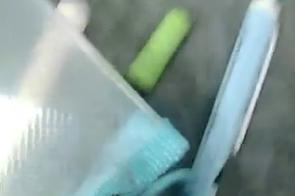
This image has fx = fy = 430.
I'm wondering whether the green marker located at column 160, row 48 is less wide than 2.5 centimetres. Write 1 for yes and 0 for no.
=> 1
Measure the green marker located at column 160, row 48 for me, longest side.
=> 3.2 centimetres.
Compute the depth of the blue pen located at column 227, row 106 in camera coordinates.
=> 14.7 centimetres.
